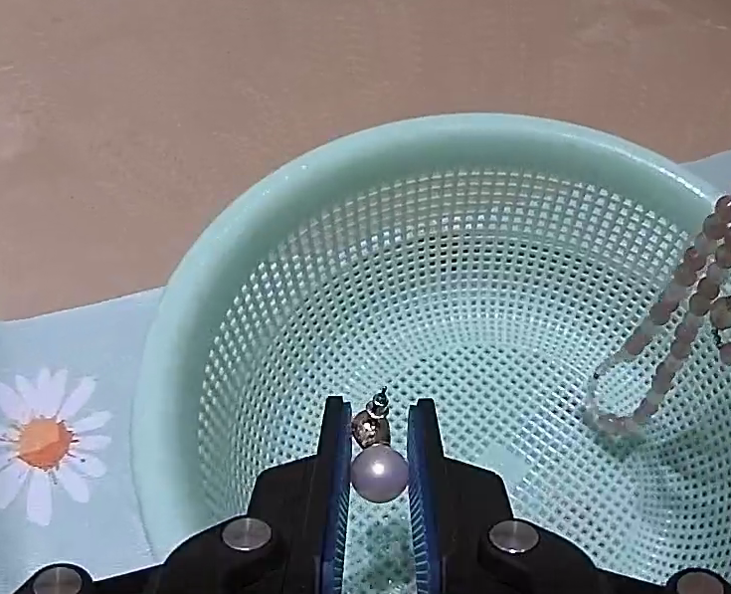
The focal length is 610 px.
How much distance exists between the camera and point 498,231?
234 millimetres

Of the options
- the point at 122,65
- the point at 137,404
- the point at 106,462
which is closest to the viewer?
the point at 137,404

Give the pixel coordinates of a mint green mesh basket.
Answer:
[277, 216]

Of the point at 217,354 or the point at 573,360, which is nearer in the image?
the point at 217,354

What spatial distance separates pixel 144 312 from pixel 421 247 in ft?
0.376

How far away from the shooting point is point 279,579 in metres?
0.076

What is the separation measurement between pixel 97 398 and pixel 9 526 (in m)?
0.061

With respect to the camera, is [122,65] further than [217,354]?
Yes

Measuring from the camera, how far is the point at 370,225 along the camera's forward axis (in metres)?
0.218

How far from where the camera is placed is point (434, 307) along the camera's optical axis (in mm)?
247

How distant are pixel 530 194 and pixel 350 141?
0.071 m

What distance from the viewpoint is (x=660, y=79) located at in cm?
36.0

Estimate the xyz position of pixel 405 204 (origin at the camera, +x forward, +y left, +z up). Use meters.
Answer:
(0.219, -0.014, 0.033)

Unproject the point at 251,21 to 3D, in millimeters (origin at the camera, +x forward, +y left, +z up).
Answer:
(390, 80, 190)

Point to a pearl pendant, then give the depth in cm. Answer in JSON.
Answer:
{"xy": [379, 475], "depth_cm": 11.5}

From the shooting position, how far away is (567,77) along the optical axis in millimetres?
355

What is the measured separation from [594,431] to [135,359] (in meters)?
0.177

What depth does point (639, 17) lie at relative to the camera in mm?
415

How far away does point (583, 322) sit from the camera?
243 millimetres
